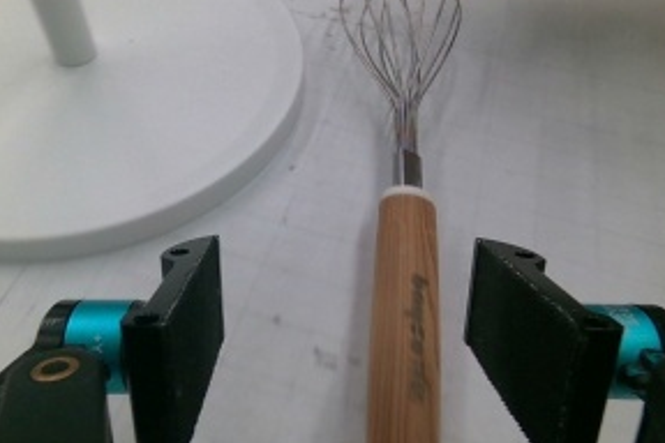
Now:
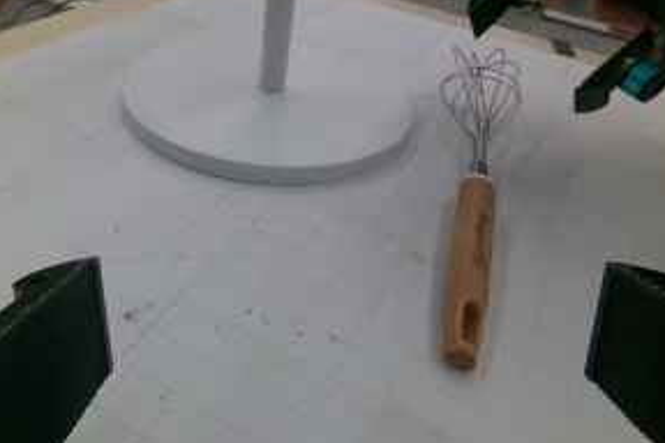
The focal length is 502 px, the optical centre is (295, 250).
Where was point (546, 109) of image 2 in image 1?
[499, 7]
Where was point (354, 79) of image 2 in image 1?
[208, 11]
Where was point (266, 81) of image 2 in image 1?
[59, 51]
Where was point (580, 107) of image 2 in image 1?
moved
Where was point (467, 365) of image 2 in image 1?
out of view
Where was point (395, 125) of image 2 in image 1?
[275, 94]
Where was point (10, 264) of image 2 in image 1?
out of view
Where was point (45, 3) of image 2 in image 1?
out of view
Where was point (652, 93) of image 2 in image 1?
moved
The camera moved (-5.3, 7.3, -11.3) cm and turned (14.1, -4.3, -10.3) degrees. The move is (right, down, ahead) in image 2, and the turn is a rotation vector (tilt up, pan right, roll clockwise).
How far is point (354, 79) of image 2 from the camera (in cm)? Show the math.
Same point in image 1: (208, 11)
Lens distortion: small
Without the rotation = (208, 11) rotated by (-14.1, 4.3, 10.3) degrees = (281, 143)
Disparity in x = 281 - 354 = -73 px
Pixels from centre = 281 - 295 = -14 px
Depth = (focal length * move right - pixels from centre * move ahead) / disparity = (502 * (-5.3) - (-14) * (-11.3)) / (-73) = (-2660.6 - 158.2) / (-73) = -2818.8 / (-73) = 38.6 cm
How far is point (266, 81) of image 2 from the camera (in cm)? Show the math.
Same point in image 1: (59, 51)
Lens distortion: small
Without the rotation = (59, 51) rotated by (-14.1, 4.3, 10.3) degrees = (143, 155)
Disparity in x = 143 - 266 = -123 px
Pixels from centre = 143 - 295 = -152 px
Depth = (focal length * move right - pixels from centre * move ahead) / disparity = (502 * (-5.3) - (-152) * (-11.3)) / (-123) = (-2660.6 - 1717.6) / (-123) = -4378.2 / (-123) = 35.6 cm
